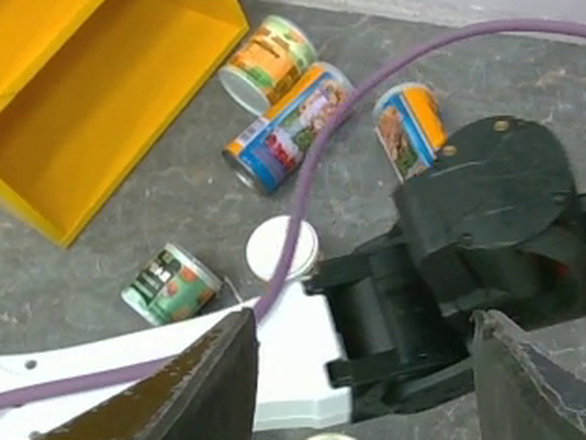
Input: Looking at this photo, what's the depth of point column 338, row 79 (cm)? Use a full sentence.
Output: Looking through the camera, point column 338, row 79 is about 76.7 cm away.
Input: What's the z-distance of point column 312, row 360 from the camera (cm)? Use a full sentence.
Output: The depth of point column 312, row 360 is 32.4 cm.
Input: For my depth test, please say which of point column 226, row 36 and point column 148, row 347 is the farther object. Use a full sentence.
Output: In terms of distance to the camera, between point column 226, row 36 and point column 148, row 347 the larger belongs to point column 226, row 36.
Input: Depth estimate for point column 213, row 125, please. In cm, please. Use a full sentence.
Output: The depth of point column 213, row 125 is 85.9 cm.
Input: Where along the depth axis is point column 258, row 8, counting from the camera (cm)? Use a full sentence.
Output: The scene depth at point column 258, row 8 is 93.9 cm.
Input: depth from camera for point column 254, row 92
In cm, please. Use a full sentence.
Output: The depth of point column 254, row 92 is 79.9 cm.
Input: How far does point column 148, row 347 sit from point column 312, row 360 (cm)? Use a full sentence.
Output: In the real scene, point column 312, row 360 and point column 148, row 347 are separated by 7.4 cm, point to point.
